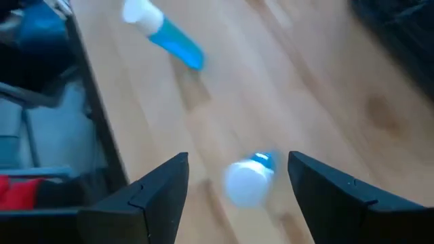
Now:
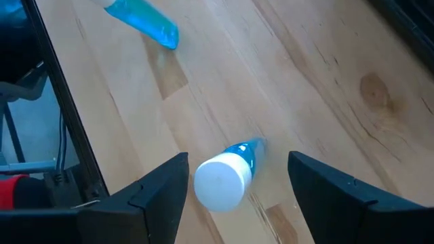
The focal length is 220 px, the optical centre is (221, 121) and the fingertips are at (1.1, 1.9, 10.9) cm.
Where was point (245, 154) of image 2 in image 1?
[263, 163]
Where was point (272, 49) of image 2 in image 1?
[286, 72]
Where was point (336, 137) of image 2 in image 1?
[343, 152]
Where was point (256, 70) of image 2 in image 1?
[272, 89]
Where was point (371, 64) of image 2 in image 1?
[373, 88]
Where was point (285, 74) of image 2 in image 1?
[297, 94]
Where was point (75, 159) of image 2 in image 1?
[105, 165]
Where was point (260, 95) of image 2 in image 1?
[274, 111]
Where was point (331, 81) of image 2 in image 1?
[338, 102]
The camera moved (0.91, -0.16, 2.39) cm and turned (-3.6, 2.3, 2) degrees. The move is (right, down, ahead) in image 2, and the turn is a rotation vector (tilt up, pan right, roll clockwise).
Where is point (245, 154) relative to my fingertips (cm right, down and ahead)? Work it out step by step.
In image 1: (263, 163)
Lens distortion: small, but the parallax is too slight for a reliable depth
Estimated depth ≈ 11.5 cm
Right of the camera = (x - centre x) * depth / focal length = (245 - 221) * 11.5 / 220 = 1.3 cm
Down from the camera = (y - centre y) * depth / focal length = (154 - 121) * 11.5 / 220 = 1.7 cm
Offset = (right, down, depth) - fingertips = (1.3, 1.7, 11.5) - (1.1, 1.9, 10.9) = (0.2, -0.2, 0.6) cm
Between the fingers? maybe
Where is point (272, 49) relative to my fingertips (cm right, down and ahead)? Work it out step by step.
In image 1: (286, 72)
Lens distortion: small
Corrected for the turn = (286, 72) rotated by (3.6, -2.3, -2) degrees = (275, 56)
Parallax in y = 56 - 49 = 7 px, too small to triangulate
Estimated depth ≈ 17.6 cm
Right of the camera = (x - centre x) * depth / focal length = (272 - 221) * 17.6 / 220 = 4.1 cm
Down from the camera = (y - centre y) * depth / focal length = (49 - 121) * 17.6 / 220 = -5.8 cm
Offset = (right, down, depth) - fingertips = (4.1, -5.8, 17.6) - (1.1, 1.9, 10.9) = (3.0, -7.7, 6.7) cm
Between the fingers? no
